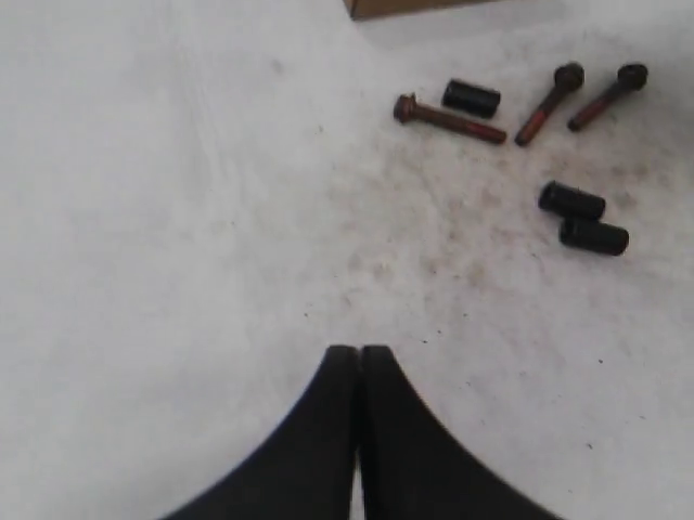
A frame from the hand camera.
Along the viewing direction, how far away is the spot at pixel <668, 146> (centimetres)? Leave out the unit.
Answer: 37.0
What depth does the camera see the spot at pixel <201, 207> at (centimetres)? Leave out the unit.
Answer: 29.4
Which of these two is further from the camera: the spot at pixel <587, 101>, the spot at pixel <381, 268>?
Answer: spot at pixel <587, 101>
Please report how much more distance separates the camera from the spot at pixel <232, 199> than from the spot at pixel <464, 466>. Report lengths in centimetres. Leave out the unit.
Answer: 22.6
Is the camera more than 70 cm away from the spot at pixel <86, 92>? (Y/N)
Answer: N
